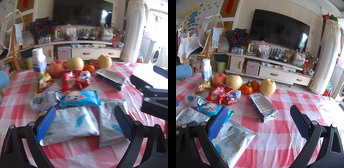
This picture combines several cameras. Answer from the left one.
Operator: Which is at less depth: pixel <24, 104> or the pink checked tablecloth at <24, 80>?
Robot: Pixel <24, 104>.
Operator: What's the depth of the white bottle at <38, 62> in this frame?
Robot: ~24.8 cm.
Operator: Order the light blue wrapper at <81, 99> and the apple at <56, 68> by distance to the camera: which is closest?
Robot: The light blue wrapper.
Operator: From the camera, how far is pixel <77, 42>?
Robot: ~122.0 cm.
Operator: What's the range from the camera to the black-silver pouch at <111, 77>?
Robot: ~31.3 cm.
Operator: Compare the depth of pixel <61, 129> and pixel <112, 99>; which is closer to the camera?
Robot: Pixel <61, 129>.
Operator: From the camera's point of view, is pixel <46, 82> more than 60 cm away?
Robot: No.
